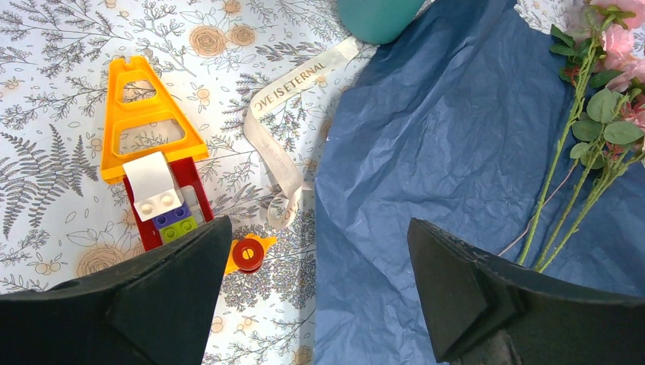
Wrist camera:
Input: Give me the range from the camera to the spot at (287,71).
Options: 391 mm | 776 mm
Output: 391 mm
Input: Give me the range from the camera to the spot at (557,265).
Options: 233 mm | 434 mm | 808 mm
Output: 434 mm
Input: Give me the range from the camera to the spot at (312,319).
Options: 345 mm | 825 mm | 534 mm
Output: 345 mm
